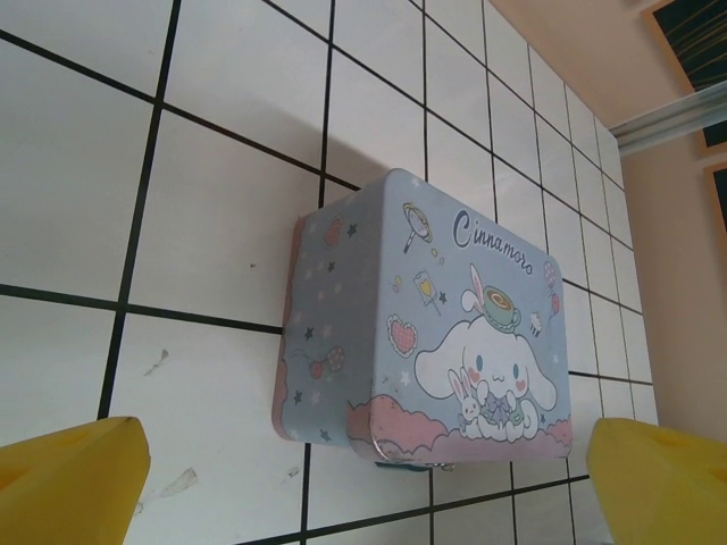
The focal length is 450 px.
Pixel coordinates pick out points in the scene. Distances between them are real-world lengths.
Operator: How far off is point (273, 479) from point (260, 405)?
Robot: 3.6 cm
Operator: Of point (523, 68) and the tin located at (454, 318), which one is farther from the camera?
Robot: point (523, 68)
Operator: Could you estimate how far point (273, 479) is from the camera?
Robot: 21.7 cm
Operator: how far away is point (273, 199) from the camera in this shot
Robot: 24.9 cm
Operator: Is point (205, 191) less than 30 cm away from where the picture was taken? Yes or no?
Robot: yes
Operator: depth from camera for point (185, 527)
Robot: 18.6 cm
